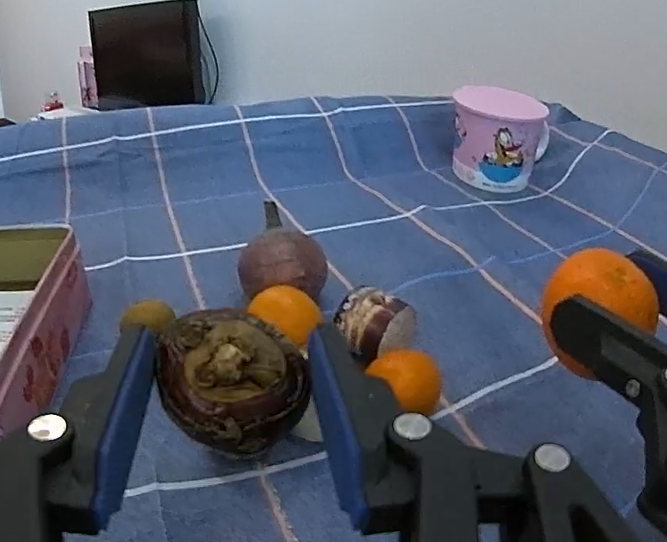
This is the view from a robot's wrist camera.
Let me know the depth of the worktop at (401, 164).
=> 49.2 centimeters from the camera.
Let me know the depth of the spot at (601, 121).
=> 96.4 centimeters from the camera.
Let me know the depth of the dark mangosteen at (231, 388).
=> 10.9 centimeters from the camera.
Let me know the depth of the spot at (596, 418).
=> 20.2 centimeters from the camera.
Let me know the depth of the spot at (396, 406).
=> 9.3 centimeters from the camera.
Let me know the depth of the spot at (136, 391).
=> 9.4 centimeters from the camera.
